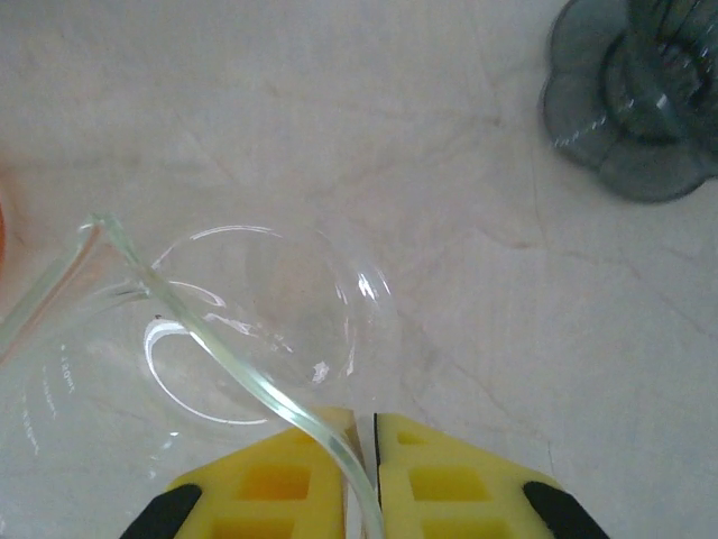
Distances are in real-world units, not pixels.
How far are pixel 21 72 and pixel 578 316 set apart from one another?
0.268m

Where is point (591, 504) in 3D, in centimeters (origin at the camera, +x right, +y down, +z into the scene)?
(10.8, 10.6, 19.8)

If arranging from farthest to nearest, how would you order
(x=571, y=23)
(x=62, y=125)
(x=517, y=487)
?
(x=62, y=125) → (x=571, y=23) → (x=517, y=487)

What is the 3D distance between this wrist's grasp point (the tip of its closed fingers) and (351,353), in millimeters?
98

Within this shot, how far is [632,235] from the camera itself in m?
0.189

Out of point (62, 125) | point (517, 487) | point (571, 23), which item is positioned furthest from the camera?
point (62, 125)

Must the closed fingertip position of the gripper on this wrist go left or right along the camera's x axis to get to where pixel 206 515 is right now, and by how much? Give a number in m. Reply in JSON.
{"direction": "left", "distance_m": 0.020}

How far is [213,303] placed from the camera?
0.635 ft

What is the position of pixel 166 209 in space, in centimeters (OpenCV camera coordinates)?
(-8.4, -2.7, 19.6)

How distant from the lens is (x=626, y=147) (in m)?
0.175

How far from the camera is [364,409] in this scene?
0.622 feet

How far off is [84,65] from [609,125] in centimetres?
22.4

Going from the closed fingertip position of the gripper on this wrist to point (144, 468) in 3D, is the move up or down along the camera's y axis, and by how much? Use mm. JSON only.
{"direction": "down", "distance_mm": 55}

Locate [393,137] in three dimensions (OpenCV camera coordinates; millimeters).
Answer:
(17, -57, 190)

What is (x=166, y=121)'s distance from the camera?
7.60 inches

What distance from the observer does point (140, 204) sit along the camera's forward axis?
0.196 metres

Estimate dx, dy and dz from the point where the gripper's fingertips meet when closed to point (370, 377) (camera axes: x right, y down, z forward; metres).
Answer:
(0.006, 0.012, 0.100)

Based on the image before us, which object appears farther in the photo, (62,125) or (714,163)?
(62,125)

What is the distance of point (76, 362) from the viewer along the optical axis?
0.205m

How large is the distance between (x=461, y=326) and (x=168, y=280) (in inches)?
5.20

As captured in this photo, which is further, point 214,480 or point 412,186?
point 412,186

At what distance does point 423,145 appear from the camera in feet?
0.622

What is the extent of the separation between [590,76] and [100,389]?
25.1 centimetres

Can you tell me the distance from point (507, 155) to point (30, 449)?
0.259 m

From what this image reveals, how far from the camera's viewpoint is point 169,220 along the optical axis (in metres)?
0.197

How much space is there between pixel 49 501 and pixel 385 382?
0.170 meters

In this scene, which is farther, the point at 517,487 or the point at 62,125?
the point at 62,125
